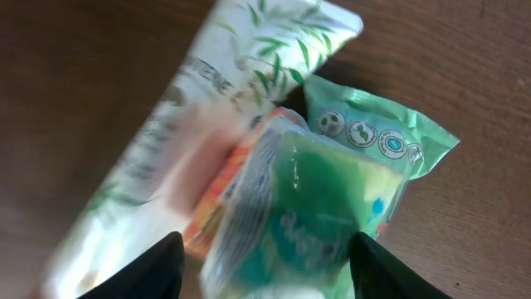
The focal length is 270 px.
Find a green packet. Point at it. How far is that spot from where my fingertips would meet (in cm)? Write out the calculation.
Where the fingertips would meet: pixel (262, 247), depth ~ 9.5 cm
Green packet: pixel (373, 124), depth ~ 12.4 cm
Ahead = object depth - fingertip depth = 12.4 - 9.5 = 2.9 cm
Right of the fingertips ~ 5.1 cm
Down from the fingertips ~ -4.6 cm
Distance = sqrt(ahead**2 + right**2 + down**2) = sqrt(2.9**2 + 5.1**2 + (-4.6)**2) = 7.5 cm
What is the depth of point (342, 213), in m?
0.090
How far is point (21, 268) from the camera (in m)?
0.162
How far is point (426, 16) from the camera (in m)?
0.166
